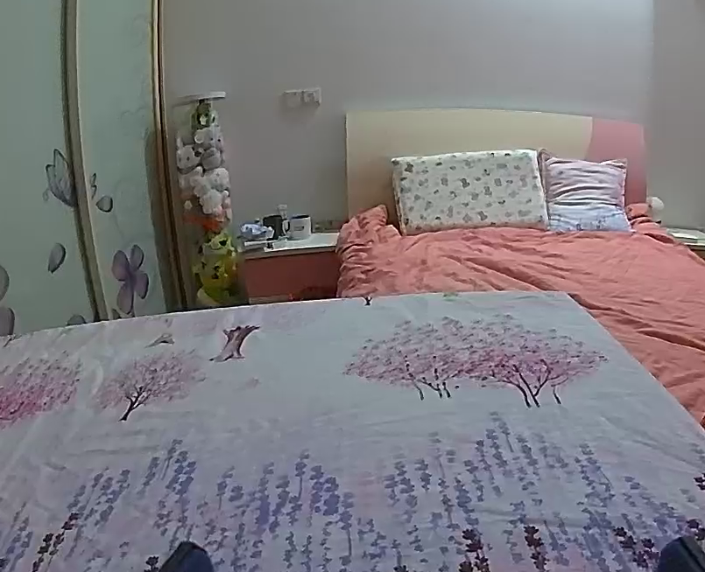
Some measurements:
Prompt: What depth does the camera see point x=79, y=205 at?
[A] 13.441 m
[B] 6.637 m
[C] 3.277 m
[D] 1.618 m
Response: [D] 1.618 m

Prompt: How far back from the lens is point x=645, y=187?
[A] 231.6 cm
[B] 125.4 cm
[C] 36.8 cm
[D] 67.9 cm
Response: [A] 231.6 cm

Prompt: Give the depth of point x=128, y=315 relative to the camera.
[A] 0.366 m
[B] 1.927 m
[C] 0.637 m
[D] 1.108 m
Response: [B] 1.927 m

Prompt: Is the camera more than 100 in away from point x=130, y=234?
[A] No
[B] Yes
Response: [A] No

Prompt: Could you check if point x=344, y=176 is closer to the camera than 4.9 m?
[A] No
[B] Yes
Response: [B] Yes

